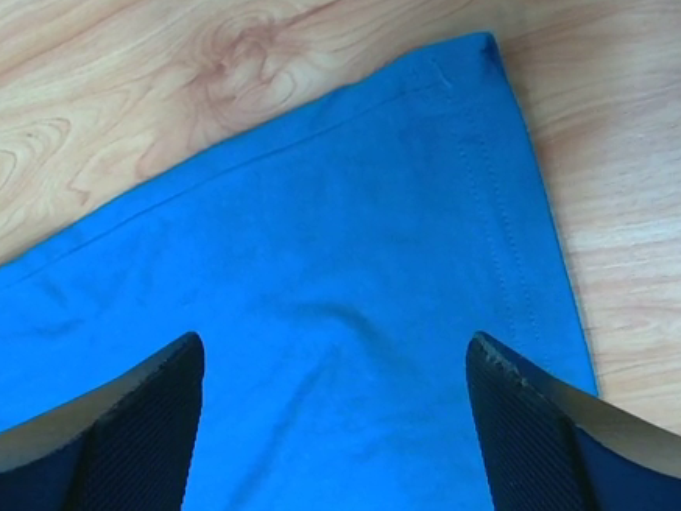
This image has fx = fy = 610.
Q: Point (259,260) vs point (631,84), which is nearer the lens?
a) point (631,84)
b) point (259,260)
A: a
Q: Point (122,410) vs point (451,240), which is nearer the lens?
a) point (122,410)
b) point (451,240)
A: a
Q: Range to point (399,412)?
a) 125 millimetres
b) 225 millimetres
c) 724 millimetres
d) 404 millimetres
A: b
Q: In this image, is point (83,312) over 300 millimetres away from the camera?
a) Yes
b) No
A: b
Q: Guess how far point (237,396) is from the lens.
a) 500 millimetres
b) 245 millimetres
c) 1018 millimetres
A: b
